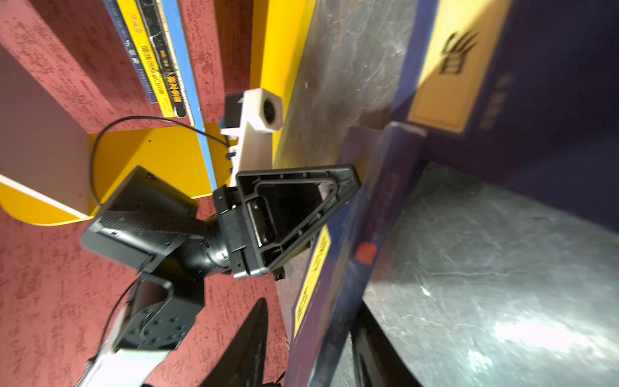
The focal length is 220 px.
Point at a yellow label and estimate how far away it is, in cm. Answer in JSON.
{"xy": [469, 22], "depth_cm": 9.0}
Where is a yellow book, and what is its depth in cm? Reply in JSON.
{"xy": [138, 31], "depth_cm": 20.0}
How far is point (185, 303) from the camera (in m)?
0.204
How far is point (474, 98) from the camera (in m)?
0.093
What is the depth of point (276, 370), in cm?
74.7
